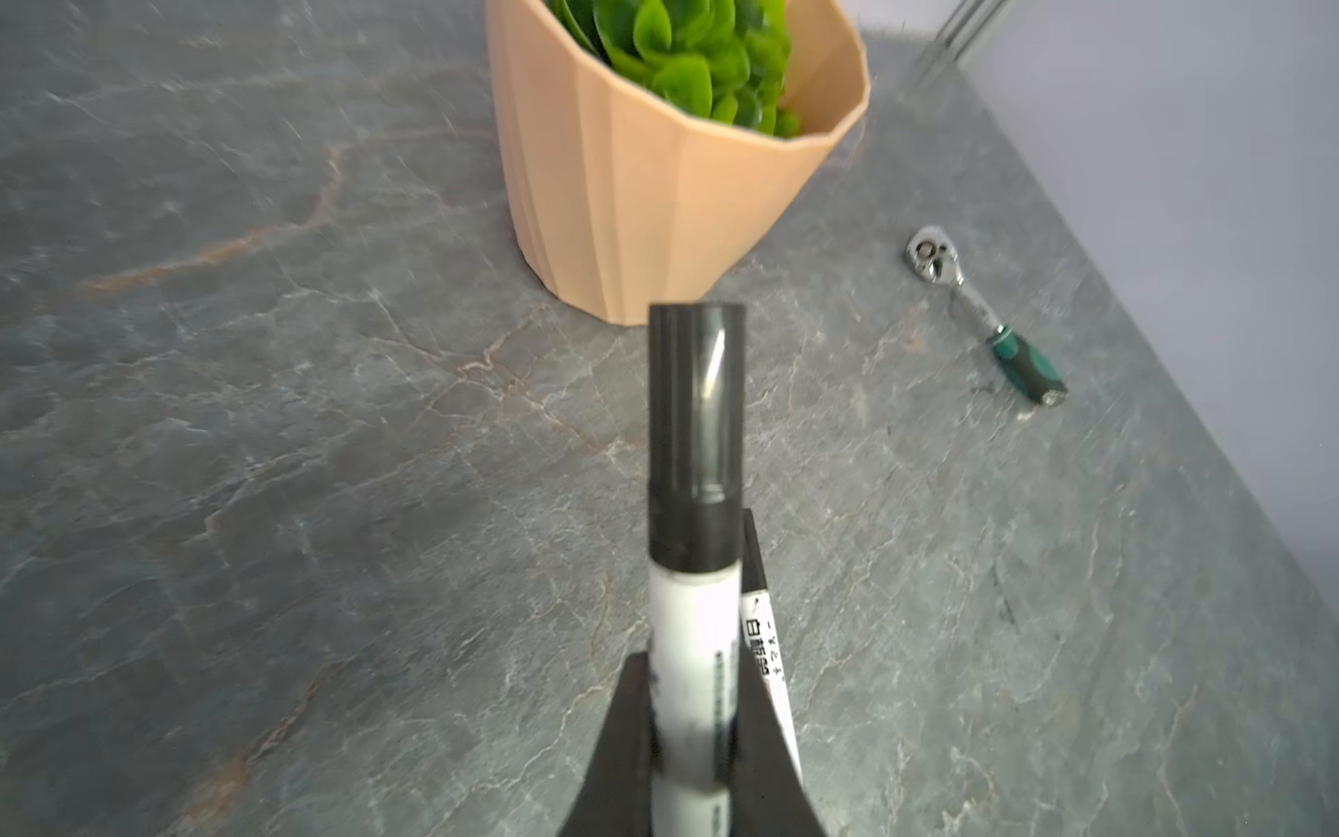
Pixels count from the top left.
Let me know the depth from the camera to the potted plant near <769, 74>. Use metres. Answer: 0.166 m
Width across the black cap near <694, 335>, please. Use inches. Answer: 0.5 in
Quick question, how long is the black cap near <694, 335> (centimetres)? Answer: 3.3 cm
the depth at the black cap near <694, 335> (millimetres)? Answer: 60 mm
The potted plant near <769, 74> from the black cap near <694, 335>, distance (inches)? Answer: 5.9 in
